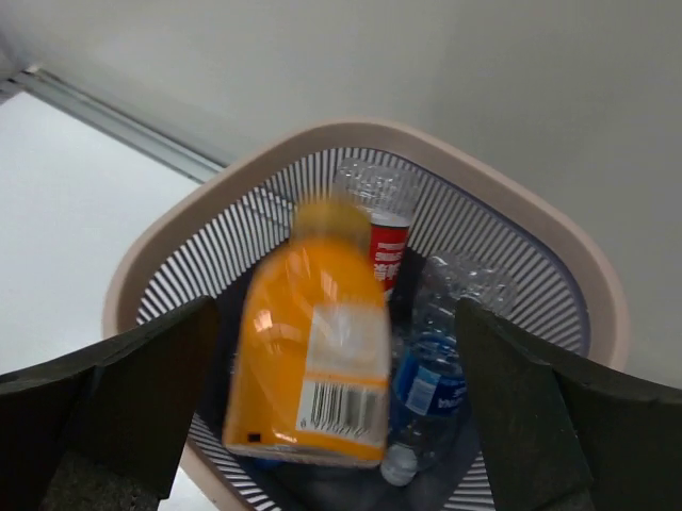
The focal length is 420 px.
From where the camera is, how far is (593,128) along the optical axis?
0.328 meters

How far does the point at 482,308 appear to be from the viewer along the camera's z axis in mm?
129

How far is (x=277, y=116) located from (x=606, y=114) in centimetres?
35.8

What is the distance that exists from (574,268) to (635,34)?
159 mm

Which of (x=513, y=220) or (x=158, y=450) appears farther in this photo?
(x=513, y=220)

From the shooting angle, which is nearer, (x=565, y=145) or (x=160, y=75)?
(x=565, y=145)

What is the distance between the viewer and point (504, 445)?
102 millimetres

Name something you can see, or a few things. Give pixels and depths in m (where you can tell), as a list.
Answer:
- blue-labelled bottle [432,373]: 0.311 m
- red-labelled bottle [386,213]
- bin [362,134]: 0.306 m
- blurred orange bottle [314,352]

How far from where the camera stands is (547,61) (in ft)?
1.014

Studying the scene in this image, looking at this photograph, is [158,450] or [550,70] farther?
[550,70]

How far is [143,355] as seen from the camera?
0.320ft

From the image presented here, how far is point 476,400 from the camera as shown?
0.124 m

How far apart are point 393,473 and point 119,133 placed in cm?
65.1

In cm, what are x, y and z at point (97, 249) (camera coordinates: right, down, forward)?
(-34.5, -0.4, 56.5)

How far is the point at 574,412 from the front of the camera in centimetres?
7.0

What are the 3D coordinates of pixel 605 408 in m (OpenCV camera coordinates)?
(0.038, 0.023, 0.062)

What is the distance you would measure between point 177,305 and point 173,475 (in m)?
0.172

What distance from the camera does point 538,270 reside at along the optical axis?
0.285m
